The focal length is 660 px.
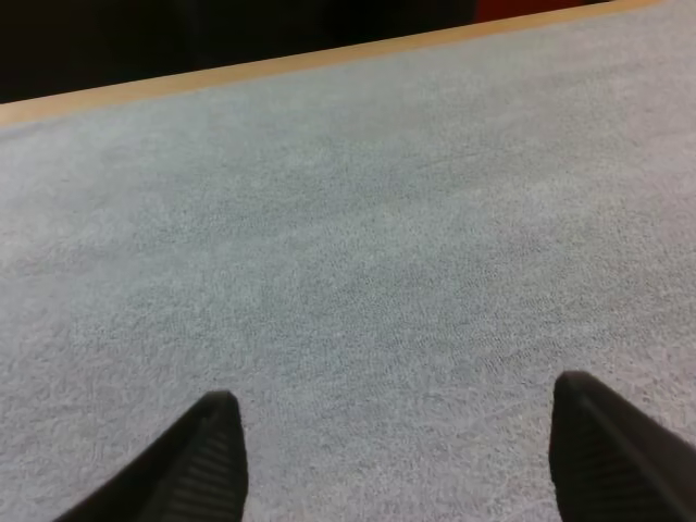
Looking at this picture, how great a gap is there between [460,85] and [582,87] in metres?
0.089

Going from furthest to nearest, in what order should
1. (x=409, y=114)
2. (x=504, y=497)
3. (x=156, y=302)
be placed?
(x=409, y=114) > (x=156, y=302) > (x=504, y=497)

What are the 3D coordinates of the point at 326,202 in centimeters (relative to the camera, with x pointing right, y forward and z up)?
(-2.1, 40.5, 4.3)

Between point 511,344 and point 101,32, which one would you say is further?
point 101,32

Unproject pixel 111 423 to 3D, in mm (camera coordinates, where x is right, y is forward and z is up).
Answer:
(-111, 295, -67)

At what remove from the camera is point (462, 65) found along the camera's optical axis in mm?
534

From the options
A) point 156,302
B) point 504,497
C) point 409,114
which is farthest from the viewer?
point 409,114

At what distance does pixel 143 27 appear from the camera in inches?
23.31

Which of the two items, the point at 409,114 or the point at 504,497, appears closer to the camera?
the point at 504,497

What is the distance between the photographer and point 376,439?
0.276 metres

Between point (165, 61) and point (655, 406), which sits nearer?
point (655, 406)

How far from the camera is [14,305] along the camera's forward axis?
0.359 metres

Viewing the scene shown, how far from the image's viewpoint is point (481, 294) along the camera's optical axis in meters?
0.336

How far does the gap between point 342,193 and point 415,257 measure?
0.078m

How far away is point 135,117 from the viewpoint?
1.652 ft

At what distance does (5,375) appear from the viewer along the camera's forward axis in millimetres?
321

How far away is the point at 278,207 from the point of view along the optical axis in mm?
405

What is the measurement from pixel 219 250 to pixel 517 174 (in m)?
0.188

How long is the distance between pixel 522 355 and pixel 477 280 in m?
0.053

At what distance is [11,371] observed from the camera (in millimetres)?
323

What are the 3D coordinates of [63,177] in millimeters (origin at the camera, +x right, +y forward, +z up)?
(-200, 448, 64)

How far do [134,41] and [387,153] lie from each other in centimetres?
29.9

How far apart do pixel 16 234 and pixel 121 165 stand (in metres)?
0.083
